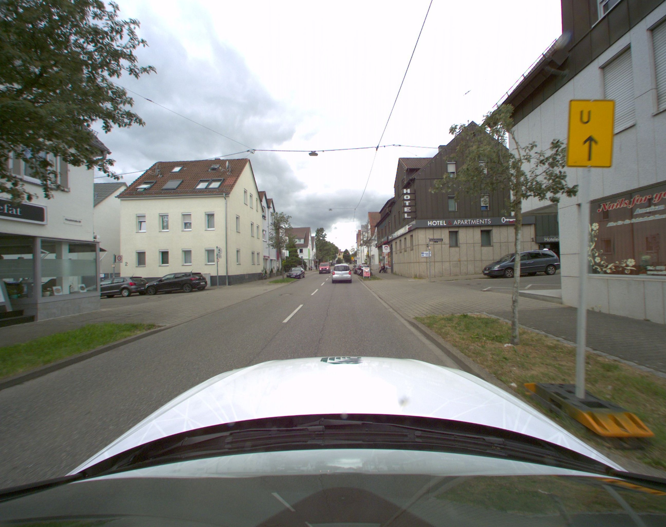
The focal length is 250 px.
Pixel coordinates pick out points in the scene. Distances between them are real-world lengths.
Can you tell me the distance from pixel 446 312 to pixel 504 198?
4.34m

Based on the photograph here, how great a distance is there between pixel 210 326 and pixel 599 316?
961 cm

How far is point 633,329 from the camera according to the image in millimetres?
4727

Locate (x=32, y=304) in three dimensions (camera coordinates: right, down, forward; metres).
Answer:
(-9.36, 1.28, 7.65)

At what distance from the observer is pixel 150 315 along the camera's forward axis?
8534mm

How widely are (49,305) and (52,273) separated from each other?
1.14 m

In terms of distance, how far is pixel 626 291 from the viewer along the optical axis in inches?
220

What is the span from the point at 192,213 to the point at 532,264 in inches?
1018

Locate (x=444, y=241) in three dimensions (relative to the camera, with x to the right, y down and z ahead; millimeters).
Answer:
(8756, -1665, 20513)

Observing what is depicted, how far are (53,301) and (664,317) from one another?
1599 cm

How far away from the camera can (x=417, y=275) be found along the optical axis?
21.1 meters

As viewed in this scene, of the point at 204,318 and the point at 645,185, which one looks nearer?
the point at 645,185

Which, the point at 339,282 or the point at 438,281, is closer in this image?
the point at 438,281

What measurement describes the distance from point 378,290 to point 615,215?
9673mm

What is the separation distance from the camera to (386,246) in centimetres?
3228

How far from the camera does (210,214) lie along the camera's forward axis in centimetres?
2105

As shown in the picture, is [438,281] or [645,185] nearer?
[645,185]

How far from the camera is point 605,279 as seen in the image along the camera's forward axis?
6031 mm

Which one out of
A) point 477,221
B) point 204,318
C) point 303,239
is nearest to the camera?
point 204,318

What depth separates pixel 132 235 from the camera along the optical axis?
20953 millimetres

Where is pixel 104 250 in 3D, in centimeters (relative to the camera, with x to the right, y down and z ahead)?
(-951, -45, 1017)

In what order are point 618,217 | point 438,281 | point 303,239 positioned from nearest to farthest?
1. point 618,217
2. point 438,281
3. point 303,239

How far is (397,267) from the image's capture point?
1119 inches
